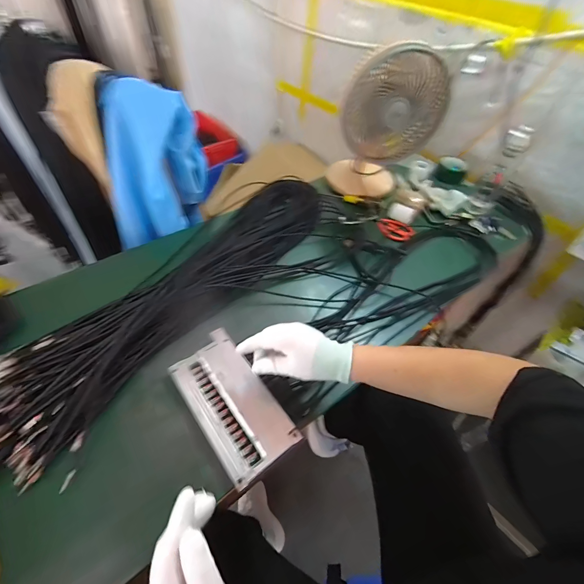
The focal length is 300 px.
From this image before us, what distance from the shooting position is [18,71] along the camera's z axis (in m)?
0.65

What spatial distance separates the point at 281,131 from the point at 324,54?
0.45m

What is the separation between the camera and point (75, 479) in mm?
367

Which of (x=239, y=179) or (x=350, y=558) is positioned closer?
(x=350, y=558)

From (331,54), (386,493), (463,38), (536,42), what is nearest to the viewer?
(386,493)

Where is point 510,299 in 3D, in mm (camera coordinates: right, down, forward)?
(829, 29, 1128)

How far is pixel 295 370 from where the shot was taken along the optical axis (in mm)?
383

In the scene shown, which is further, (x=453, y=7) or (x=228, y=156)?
(x=228, y=156)

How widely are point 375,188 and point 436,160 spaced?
259 millimetres

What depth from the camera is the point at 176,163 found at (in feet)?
2.13

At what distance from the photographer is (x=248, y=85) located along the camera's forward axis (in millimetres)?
1700

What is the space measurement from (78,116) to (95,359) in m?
0.52

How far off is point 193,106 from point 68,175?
145.5cm

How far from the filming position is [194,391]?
434 mm

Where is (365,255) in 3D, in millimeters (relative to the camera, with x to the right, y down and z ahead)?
(171, -84, 686)

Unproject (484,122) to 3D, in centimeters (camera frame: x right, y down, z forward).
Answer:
(61.6, -54.2, 95.3)

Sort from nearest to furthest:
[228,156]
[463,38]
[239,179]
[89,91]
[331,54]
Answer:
[89,91] < [463,38] < [331,54] < [239,179] < [228,156]

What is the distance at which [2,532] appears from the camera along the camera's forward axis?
1.088ft

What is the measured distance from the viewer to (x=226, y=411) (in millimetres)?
421

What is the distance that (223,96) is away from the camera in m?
1.83

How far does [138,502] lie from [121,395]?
13.6cm

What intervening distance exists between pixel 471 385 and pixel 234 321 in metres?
0.36
